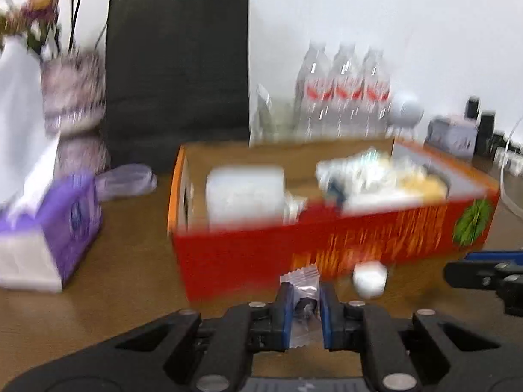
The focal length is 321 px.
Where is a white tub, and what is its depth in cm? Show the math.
Pixel: (245, 194)
Edges: (205, 197), (284, 191)
Apparent span = √((284 - 205)² + (197 - 191)²) = 79 px
Actual span ≈ 6.8 cm
Distance from the camera = focal length · actual span / apparent span = 321 · 6.8 / 79 = 27.6 cm
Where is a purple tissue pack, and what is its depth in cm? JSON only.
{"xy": [48, 238], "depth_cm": 22.0}
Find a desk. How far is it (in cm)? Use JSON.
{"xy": [116, 288], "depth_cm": 25.3}
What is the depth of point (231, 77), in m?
0.49
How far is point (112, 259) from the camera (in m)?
0.29
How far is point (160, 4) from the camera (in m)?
0.41
